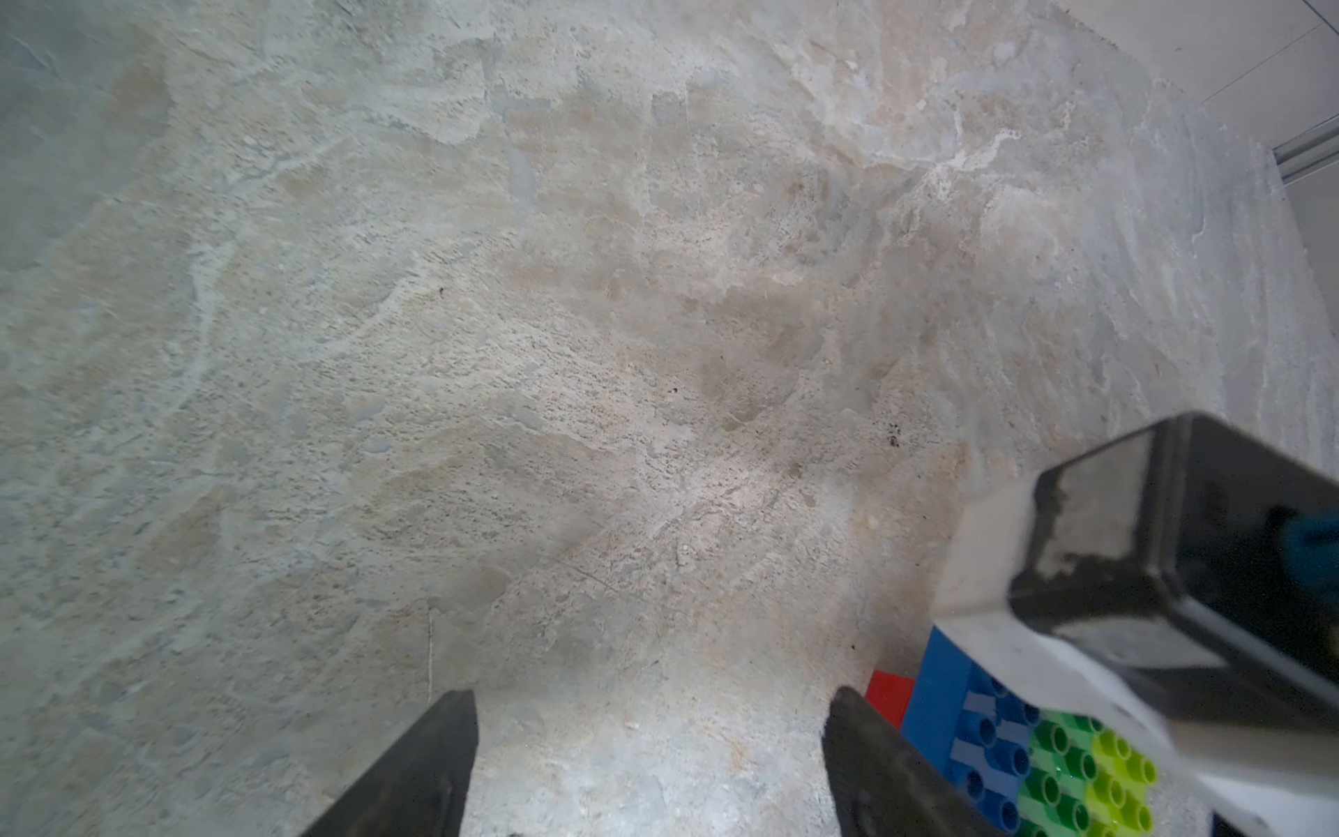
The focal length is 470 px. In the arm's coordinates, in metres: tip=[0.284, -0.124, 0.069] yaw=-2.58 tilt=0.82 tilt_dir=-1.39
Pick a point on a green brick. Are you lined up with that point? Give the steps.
Green brick: pixel (1050, 768)
Going straight down, the gripper lands at: (584, 662)
Offset right in the picture ≈ 0.125 m
Offset up in the picture ≈ -0.027 m
Picture right, in the arm's axes = (cos(yaw), sin(yaw)) = (cos(-2.58), sin(-2.58)) = (-0.846, -0.533)
Picture up, in the arm's axes = (-sin(yaw), cos(yaw)) = (0.533, -0.846)
Move = offset right · picture right + offset up · picture up = 0.125 · (-0.846, -0.533) + (-0.027) · (0.533, -0.846) = (-0.120, -0.044) m
New position = tip + move = (0.284, -0.124) + (-0.120, -0.044) = (0.164, -0.168) m
Distance to move = √((-0.120)² + (-0.044)²) = 0.128 m
Lined up (within 0.02 m)? 0.128 ≥ 0.02, so no
